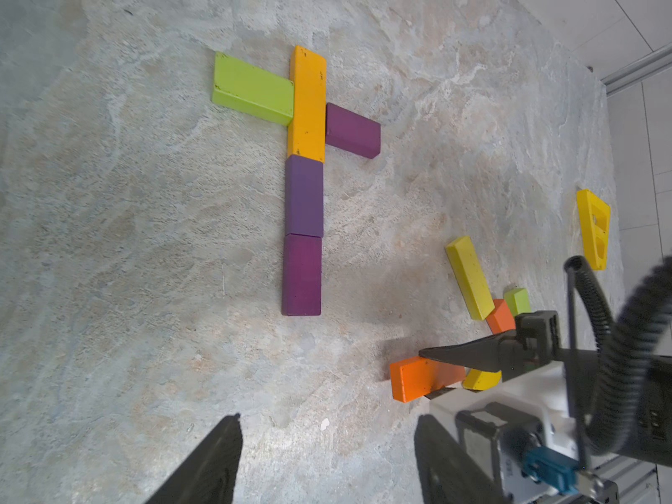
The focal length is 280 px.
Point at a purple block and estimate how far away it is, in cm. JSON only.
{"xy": [352, 129], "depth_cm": 25.2}
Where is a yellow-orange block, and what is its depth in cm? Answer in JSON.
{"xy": [307, 102], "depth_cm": 23.2}
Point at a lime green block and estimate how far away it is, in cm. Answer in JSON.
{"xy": [253, 89], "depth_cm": 21.0}
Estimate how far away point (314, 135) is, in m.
0.23
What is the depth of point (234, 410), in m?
0.20
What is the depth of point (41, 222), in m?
0.16
